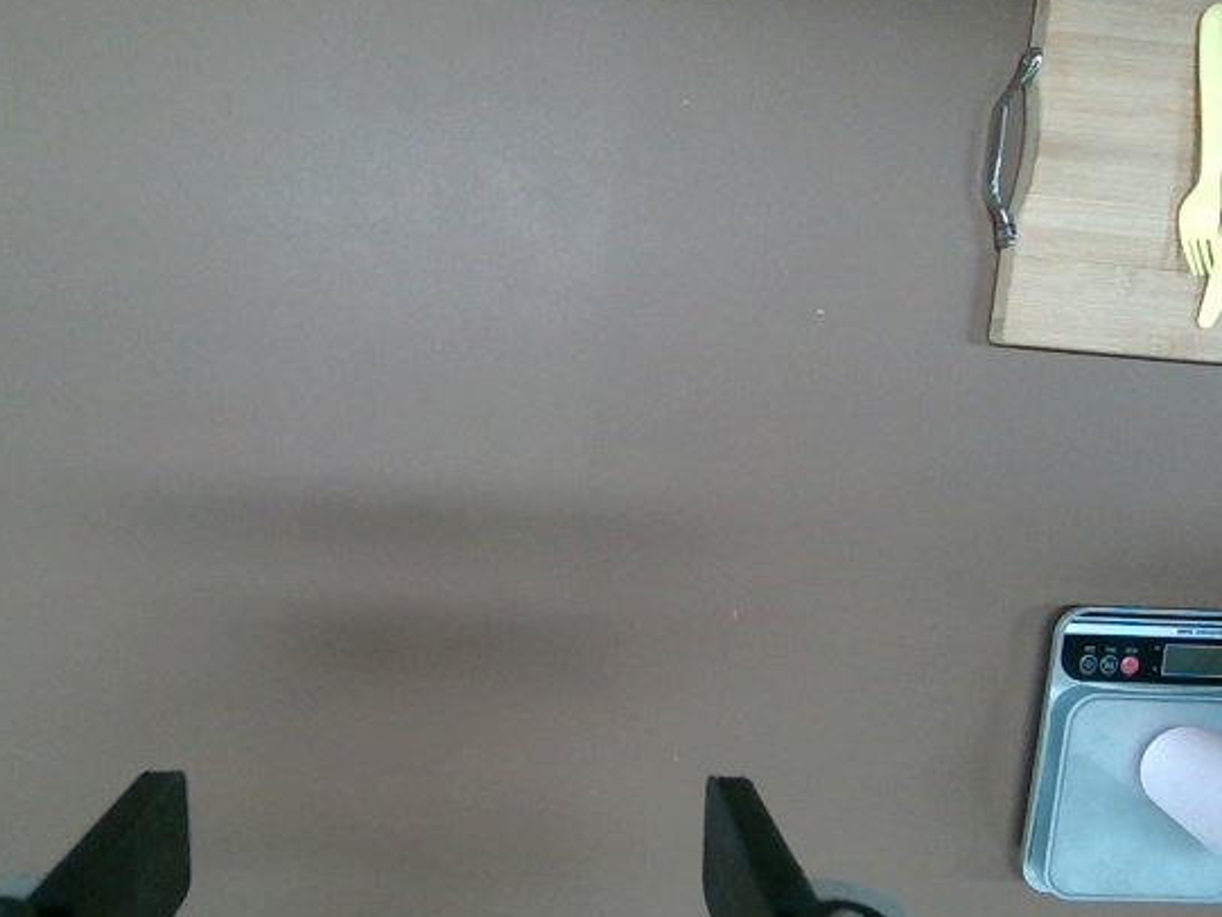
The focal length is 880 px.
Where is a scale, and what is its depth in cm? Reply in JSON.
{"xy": [1135, 674], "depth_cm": 57.7}
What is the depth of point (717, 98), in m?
0.526
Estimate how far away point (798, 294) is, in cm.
54.6
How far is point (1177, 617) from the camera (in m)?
0.578
